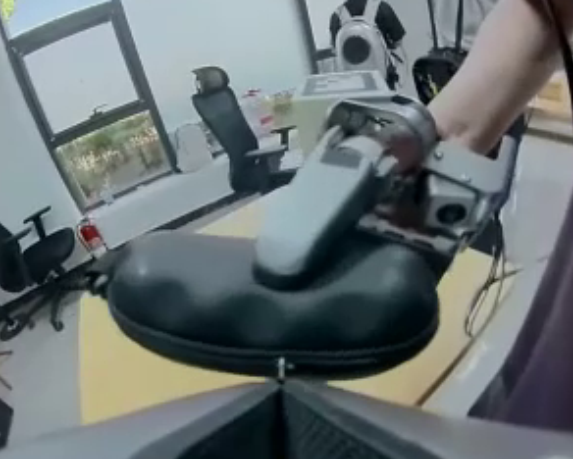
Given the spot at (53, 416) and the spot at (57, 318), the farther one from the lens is the spot at (57, 318).
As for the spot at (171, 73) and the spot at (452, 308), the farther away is the spot at (171, 73).
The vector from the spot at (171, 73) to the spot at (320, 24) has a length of 5.1 feet.
